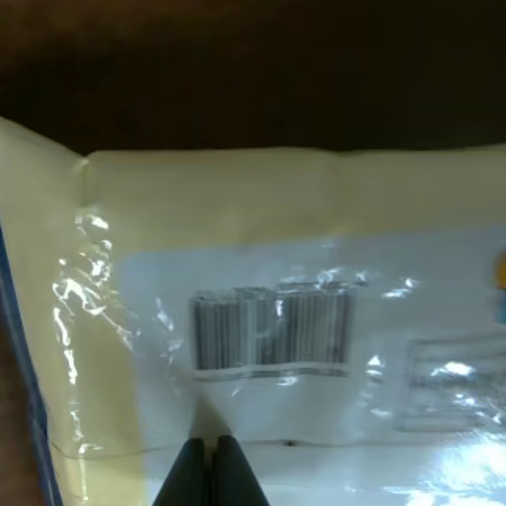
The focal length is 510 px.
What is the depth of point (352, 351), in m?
0.10
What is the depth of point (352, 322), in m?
0.10
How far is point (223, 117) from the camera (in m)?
0.10
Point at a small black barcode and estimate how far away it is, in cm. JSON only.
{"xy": [261, 327], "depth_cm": 9.6}
